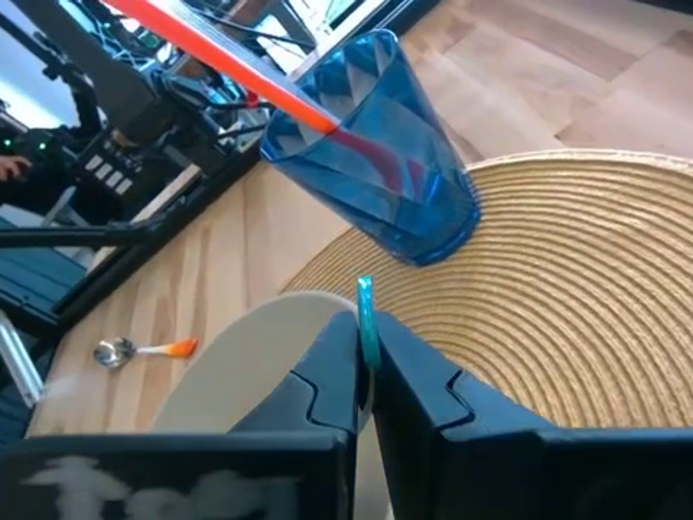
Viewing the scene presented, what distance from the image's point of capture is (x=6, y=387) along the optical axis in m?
0.71

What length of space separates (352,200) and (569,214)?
11.1 centimetres

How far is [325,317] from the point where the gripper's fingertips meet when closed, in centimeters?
12.5

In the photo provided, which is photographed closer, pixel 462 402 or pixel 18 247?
pixel 462 402

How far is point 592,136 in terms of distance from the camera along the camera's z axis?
268 millimetres

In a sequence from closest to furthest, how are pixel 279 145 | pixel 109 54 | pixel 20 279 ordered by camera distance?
pixel 279 145 < pixel 109 54 < pixel 20 279

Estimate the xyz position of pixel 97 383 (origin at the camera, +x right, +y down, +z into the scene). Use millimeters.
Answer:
(-271, 134, 498)

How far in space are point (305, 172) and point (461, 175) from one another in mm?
90

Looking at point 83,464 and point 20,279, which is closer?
point 83,464

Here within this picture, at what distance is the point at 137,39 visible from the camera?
1.655 feet

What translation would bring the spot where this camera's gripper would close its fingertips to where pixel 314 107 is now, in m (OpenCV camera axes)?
(-0.019, -0.081, 0.084)

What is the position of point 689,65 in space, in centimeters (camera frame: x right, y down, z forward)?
(18.2, -10.3, 25.5)

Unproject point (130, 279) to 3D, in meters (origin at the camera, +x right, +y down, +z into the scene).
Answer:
(-0.292, 0.026, 0.623)

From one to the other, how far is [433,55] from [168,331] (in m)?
0.37

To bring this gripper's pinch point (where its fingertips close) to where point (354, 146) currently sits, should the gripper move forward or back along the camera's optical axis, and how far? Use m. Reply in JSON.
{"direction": "forward", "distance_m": 0.107}

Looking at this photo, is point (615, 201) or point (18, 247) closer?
point (615, 201)

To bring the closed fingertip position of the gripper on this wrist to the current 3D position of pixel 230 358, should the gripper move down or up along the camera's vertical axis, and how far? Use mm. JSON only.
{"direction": "down", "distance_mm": 38}

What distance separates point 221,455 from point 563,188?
0.26 metres

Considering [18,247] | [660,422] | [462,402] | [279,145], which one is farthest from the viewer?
[18,247]

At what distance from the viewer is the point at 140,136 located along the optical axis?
0.52m

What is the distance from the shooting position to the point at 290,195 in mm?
463

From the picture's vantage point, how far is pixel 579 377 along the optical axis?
19.6 cm

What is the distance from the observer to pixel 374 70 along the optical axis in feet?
0.83

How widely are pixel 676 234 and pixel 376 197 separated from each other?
132 millimetres

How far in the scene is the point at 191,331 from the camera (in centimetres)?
43.3

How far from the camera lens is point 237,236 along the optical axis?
0.49m

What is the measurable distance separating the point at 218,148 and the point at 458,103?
307 millimetres
